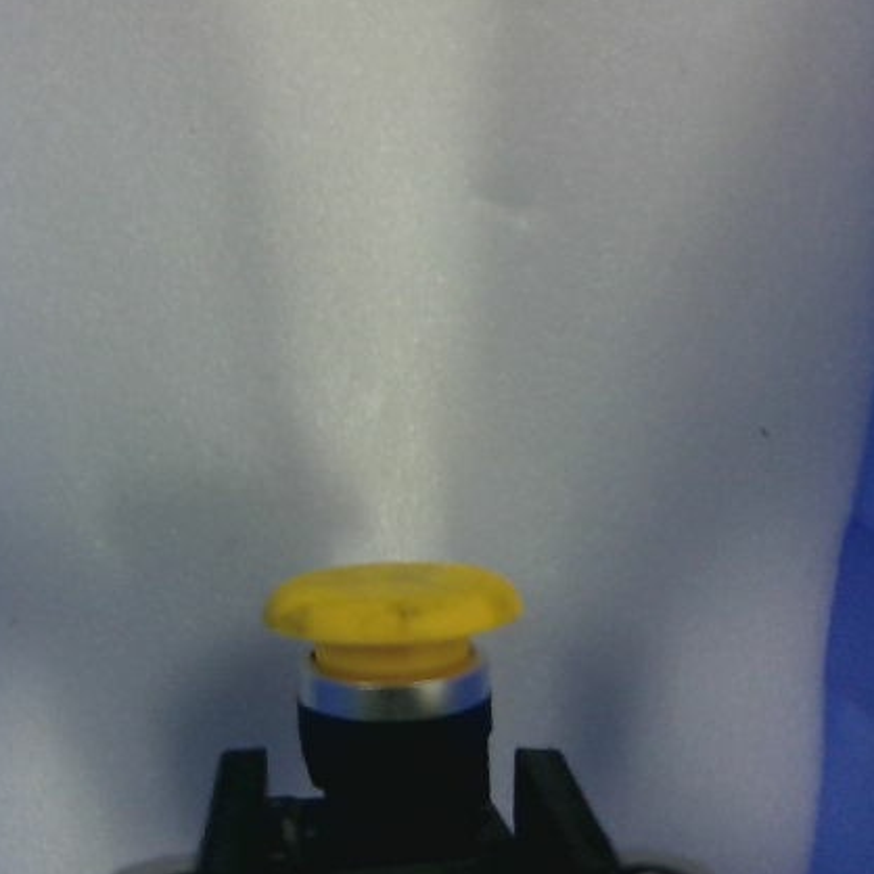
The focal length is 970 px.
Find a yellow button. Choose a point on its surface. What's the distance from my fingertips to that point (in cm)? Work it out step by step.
Where the fingertips would meet: at (389, 805), depth ≈ 16.0 cm
Yellow button: at (381, 622), depth ≈ 15.2 cm
Ahead = object depth − fingertip depth = 15.2 − 16.0 = -0.8 cm
Right of the fingertips ≈ -0.2 cm
Down from the fingertips ≈ -3.2 cm
Total distance = √(ahead² + right² + down²) = √((-0.8)² + (-0.2)² + (-3.2)²) = 3.3 cm
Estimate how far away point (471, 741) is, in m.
0.150
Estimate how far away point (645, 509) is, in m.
0.185
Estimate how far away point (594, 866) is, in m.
0.119
